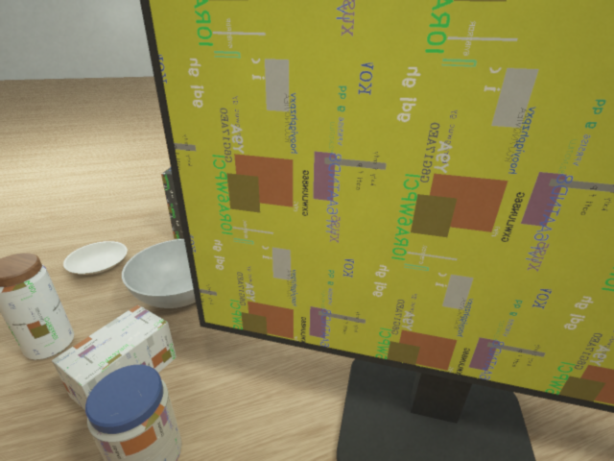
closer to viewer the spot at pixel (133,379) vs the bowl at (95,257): The spot at pixel (133,379)
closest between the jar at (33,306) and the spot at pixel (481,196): The spot at pixel (481,196)
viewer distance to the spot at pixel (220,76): 29 cm
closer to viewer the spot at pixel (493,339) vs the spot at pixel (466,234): The spot at pixel (466,234)
